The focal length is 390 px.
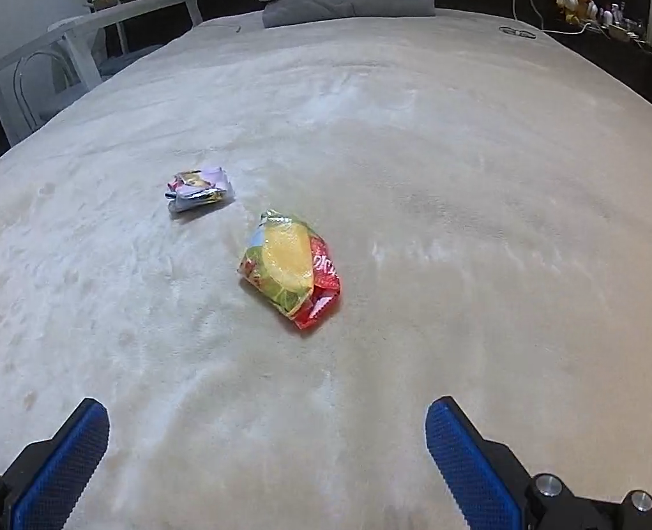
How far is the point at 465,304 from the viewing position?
9.30 inches

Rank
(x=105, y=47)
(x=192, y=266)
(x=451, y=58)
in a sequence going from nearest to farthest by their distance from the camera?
(x=192, y=266), (x=451, y=58), (x=105, y=47)

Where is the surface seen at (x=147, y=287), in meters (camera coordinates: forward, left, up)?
(0.258, 0.126, -0.015)

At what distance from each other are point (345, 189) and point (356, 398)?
181 mm

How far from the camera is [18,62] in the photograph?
1076 millimetres

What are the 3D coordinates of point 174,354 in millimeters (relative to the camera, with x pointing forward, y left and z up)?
(222, 91, -54)

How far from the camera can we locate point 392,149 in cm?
37.2

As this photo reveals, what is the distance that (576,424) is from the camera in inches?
6.68

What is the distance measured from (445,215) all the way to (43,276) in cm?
35.0

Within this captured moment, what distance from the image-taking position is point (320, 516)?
0.502ft

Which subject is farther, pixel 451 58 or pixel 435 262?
pixel 451 58

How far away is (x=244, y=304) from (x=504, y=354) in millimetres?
160

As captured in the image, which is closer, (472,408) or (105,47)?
(472,408)

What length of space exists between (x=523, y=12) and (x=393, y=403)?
1.938 m

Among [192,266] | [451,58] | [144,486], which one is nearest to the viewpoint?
[144,486]

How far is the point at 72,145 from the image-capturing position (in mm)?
493

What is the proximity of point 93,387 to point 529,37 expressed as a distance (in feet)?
4.830

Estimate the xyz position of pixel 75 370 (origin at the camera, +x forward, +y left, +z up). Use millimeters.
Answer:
(219, 168, -70)

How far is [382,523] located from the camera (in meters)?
0.149

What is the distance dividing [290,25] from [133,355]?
4.329ft

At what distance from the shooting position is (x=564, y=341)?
0.684 feet

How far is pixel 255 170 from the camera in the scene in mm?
343

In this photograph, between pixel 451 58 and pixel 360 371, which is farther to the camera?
pixel 451 58
